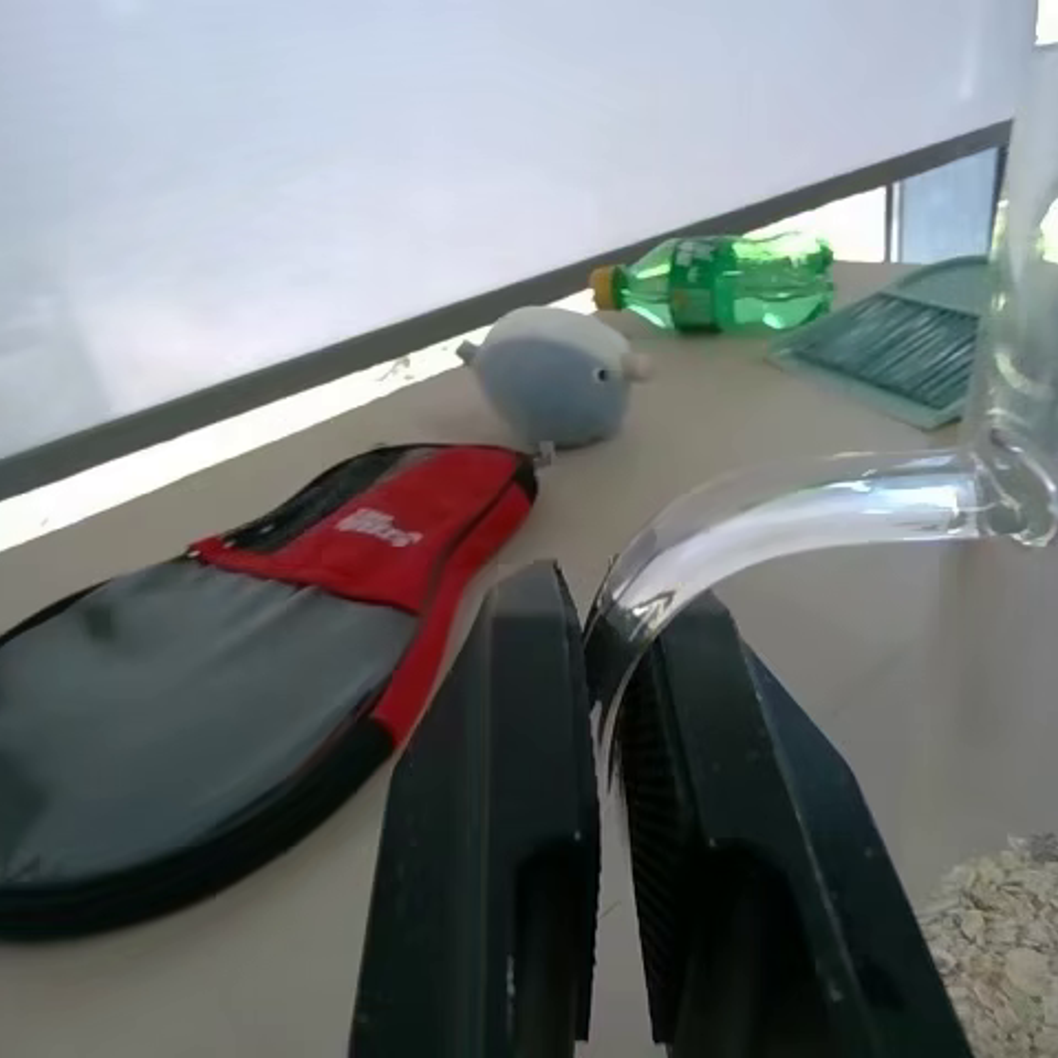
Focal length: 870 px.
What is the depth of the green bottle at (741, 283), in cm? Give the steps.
True size: about 15.6 cm
Opposite edges: (594, 290), (829, 279)
Size in the image = sqrt((829 - 594)^2 + (290 - 279)^2) = 235 px
Depth = focal length * true size / size in the image = 870 * 15.6 / 235 = 57.8 cm
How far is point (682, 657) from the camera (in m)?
0.07
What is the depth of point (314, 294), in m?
0.70
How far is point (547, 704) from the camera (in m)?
0.07
